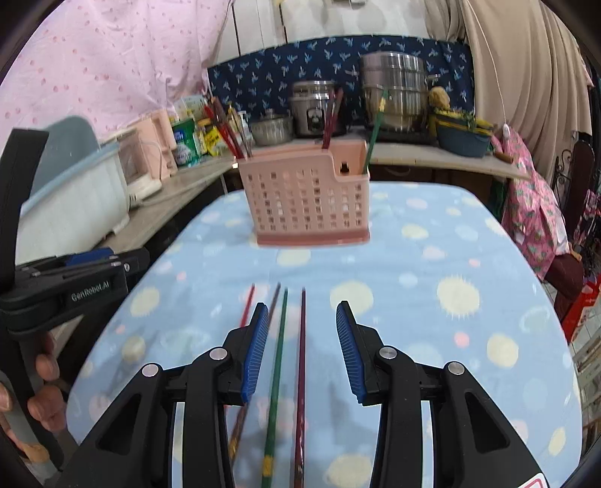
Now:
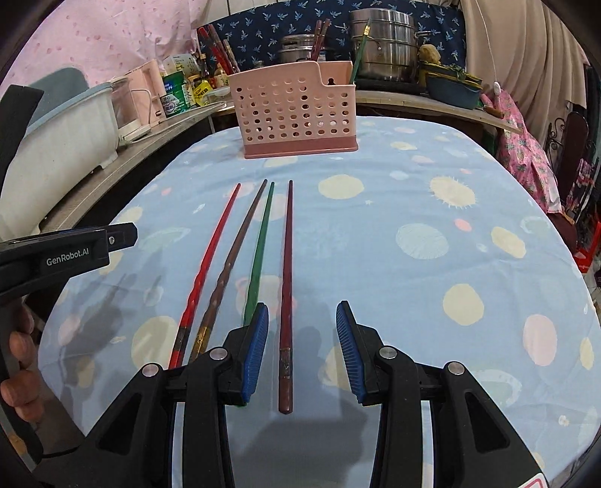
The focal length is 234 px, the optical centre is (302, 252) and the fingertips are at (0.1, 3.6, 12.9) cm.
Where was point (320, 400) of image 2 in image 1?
out of view
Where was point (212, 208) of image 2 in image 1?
[229, 312]
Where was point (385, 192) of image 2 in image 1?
[394, 304]
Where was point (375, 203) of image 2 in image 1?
[382, 320]
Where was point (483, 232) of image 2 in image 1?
[480, 344]
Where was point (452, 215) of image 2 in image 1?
[454, 328]
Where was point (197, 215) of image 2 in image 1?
[215, 318]
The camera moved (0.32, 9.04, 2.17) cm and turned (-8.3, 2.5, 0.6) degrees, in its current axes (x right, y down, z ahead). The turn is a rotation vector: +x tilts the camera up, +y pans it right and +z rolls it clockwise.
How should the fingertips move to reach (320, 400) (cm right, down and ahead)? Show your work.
Match in image 1: out of view, so can't triangulate
Estimated depth ≈ 11.2 cm
Right of the camera ≈ 1.0 cm
Down from the camera ≈ 8.4 cm
From the fingertips = (right, down, depth) - fingertips = (1.0, 8.4, 11.2) - (0.1, 3.6, 12.9) = (0.9, 4.8, -1.7) cm
Between the fingers? no
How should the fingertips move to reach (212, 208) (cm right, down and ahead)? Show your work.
Match in image 1: (229, 312)
Lens distortion: too large to triangulate
Estimated depth ≈ 26.3 cm
Right of the camera ≈ -10.8 cm
Down from the camera ≈ -5.3 cm
From the fingertips = (right, down, depth) - fingertips = (-10.8, -5.3, 26.3) - (0.1, 3.6, 12.9) = (-10.9, -8.9, 13.4) cm
Between the fingers? no
